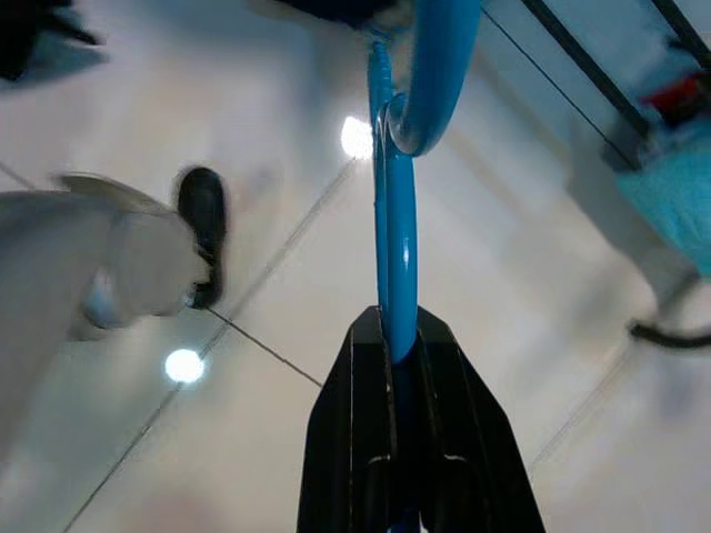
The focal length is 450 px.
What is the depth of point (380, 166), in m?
0.09
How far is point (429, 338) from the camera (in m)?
0.08
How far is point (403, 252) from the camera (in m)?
0.08
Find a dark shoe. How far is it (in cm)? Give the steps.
Pixel: (201, 194)
Edges: (197, 167), (211, 305)
Size in pixels = √((211 − 197)² + (305 − 167)²) = 139 px
Actual size ≈ 19.1 cm
Distance from the camera = focal length × actual size / size in pixels = 450 × 19.1 / 139 = 61.8 cm
